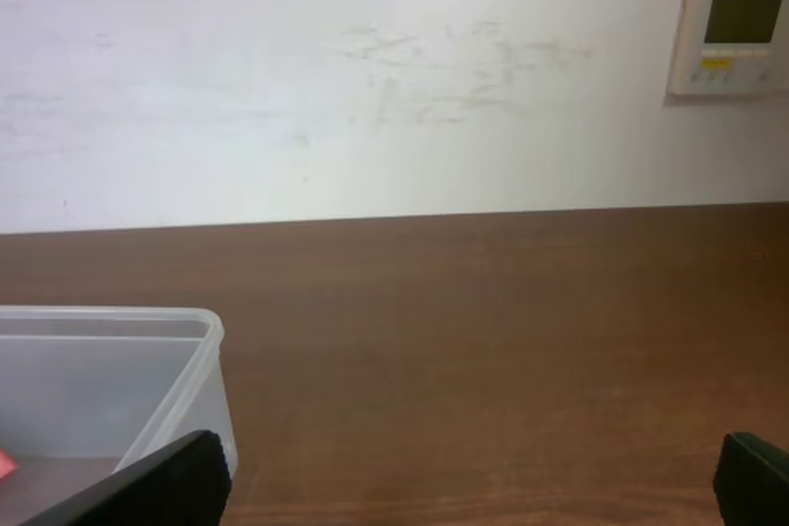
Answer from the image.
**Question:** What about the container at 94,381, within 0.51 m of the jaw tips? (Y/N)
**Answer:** Y

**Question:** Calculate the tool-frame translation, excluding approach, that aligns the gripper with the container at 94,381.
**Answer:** left 0.204 m / down 0.102 m

